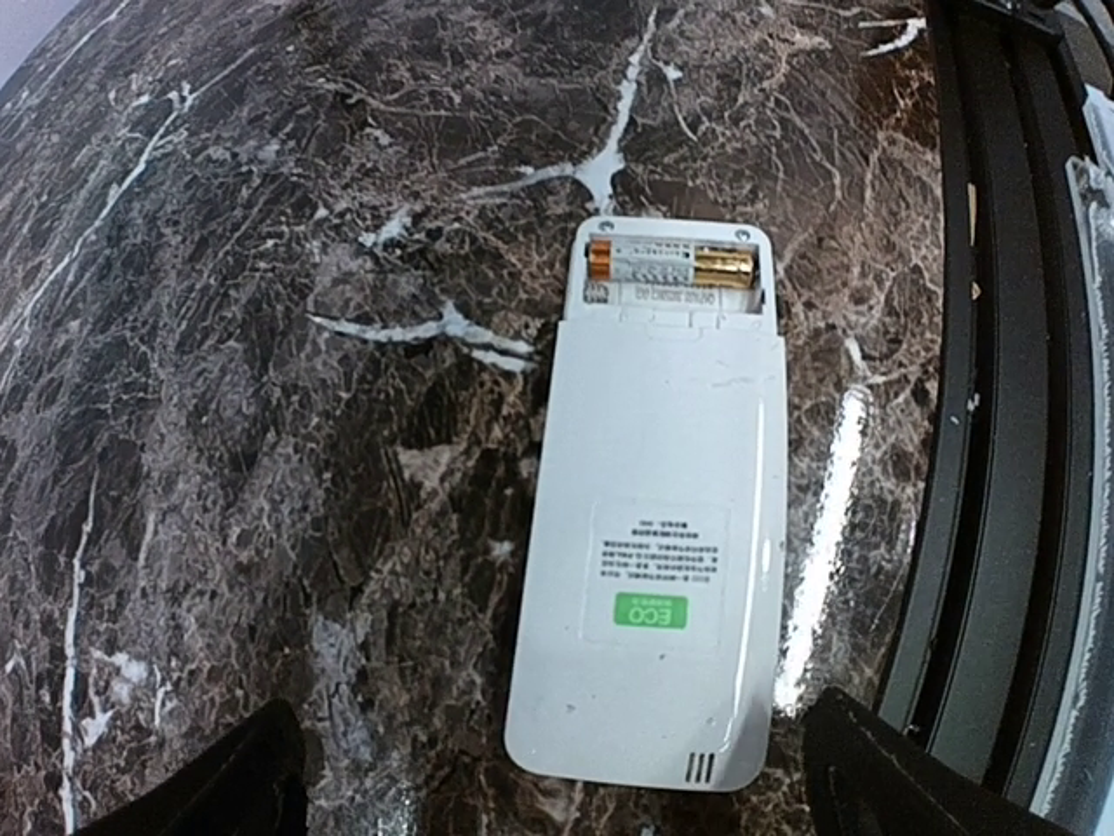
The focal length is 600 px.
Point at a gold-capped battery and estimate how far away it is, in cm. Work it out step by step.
Location: (620, 256)
Endpoints: (586, 257), (755, 267)
Size in the image = sqrt((755 - 586)^2 + (267 - 257)^2) = 169 px
Actual size: about 4.3 cm
Distance = focal length * actual size / size in the image = 600 * 4.3 / 169 = 15.3 cm
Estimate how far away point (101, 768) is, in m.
0.132
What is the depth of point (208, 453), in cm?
16.2
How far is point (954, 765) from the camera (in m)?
0.105
